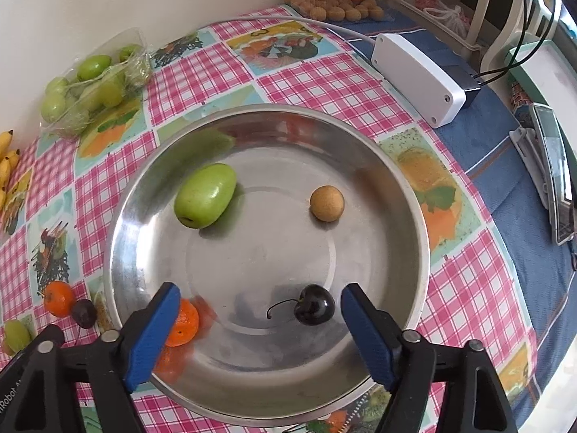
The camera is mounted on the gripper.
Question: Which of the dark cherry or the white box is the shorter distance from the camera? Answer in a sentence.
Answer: Looking at the dark cherry and the white box, the camera sits closer to the dark cherry.

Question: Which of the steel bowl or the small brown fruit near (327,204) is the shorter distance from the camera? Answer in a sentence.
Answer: Looking at the steel bowl and the small brown fruit near (327,204), the camera sits closer to the steel bowl.

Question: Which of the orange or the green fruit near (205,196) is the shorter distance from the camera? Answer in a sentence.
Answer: Looking at the orange and the green fruit near (205,196), the camera sits closer to the orange.

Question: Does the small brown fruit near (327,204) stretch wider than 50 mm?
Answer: no

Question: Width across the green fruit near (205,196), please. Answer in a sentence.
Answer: The physical width of the green fruit near (205,196) comes out to 38 mm.

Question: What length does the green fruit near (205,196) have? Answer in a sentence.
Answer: Based on the photo, the length of the green fruit near (205,196) is estimated at 57 mm.

